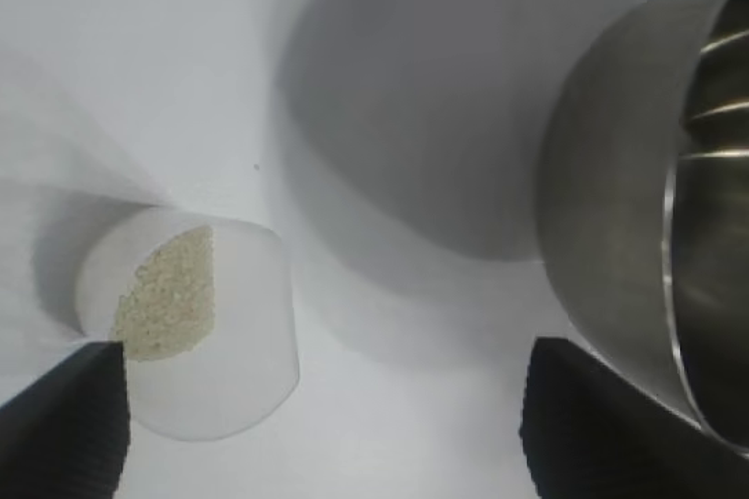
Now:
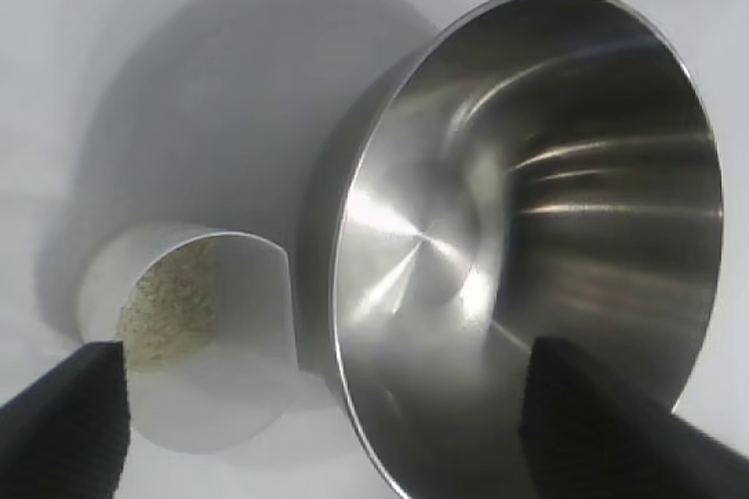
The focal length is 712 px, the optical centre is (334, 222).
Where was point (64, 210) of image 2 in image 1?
[62, 198]
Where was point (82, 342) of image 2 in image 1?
[80, 334]
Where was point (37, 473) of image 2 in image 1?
on the gripper
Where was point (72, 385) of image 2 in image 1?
on the gripper
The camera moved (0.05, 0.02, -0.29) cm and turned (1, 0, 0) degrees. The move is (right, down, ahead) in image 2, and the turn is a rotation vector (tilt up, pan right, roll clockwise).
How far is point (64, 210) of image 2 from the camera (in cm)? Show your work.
Match in image 1: (62, 198)
Lens distortion: small
Corrected for the turn = (62, 198) rotated by (-1, 0, 0) degrees = (62, 210)
Shift in x = 62 - 64 = -2 px, too small to triangulate
Depth by eye ~ 28.0 cm
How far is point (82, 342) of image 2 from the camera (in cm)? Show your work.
Match in image 1: (80, 334)
Lens distortion: small
Corrected for the turn = (80, 334) rotated by (-1, 0, 0) degrees = (79, 347)
Shift in y = 347 - 342 = 5 px, too small to triangulate
Depth by eye ~ 28.9 cm
